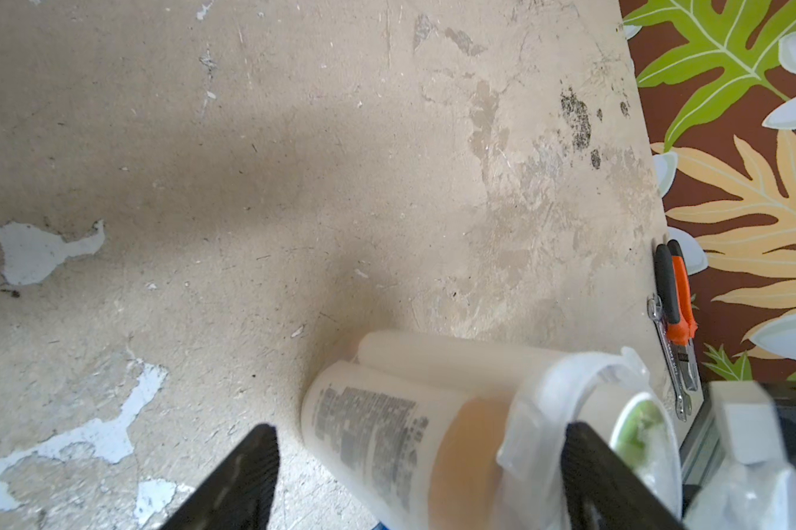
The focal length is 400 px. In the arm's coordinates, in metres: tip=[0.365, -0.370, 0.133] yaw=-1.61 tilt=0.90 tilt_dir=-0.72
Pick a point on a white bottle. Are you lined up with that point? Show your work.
White bottle: at (382, 443)
Spot straight below the gripper: (268, 376)
Error right in the image ≈ 0.019 m
Error up in the image ≈ -0.013 m
Image right, in the arm's axes = (cos(yaw), sin(yaw)) = (cos(-1.61), sin(-1.61)) = (-0.039, -0.999)
Image up, in the arm's axes = (-sin(yaw), cos(yaw)) = (0.999, -0.039)
Move = error right × image right + error up × image up = 0.019 × (-0.039, -0.999) + (-0.013) × (0.999, -0.039) = (-0.014, -0.018) m
Goal = tip + move = (0.365, -0.370) + (-0.014, -0.018) = (0.351, -0.388) m
Distance to move = √((-0.014)² + (-0.018)²) = 0.023 m
Lined up (within 0.02 m)? 0.023 ≥ 0.02, so no
